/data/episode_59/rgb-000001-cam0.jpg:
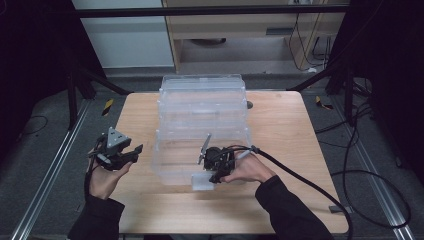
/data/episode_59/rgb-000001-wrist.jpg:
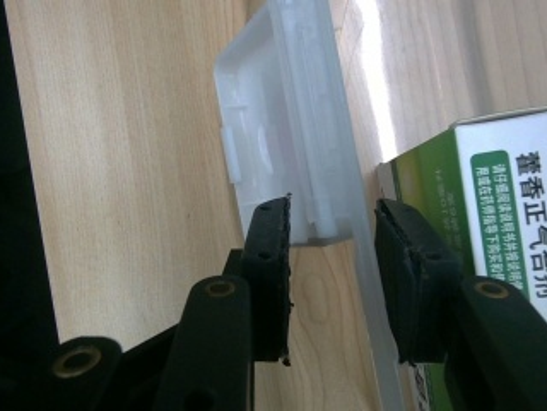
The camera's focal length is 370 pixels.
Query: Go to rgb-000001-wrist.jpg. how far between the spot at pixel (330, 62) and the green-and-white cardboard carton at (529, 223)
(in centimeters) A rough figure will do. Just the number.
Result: 6
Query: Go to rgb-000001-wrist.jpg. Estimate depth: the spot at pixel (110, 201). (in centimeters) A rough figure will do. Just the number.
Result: 19
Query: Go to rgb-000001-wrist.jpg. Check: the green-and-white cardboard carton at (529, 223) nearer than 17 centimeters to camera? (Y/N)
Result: Y
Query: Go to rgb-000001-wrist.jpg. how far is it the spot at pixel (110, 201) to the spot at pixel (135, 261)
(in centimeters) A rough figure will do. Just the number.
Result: 3
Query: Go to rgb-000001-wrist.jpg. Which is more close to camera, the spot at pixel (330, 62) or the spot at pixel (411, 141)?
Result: spot at pixel (330, 62)
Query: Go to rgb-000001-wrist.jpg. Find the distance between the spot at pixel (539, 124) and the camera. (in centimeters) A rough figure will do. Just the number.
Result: 8
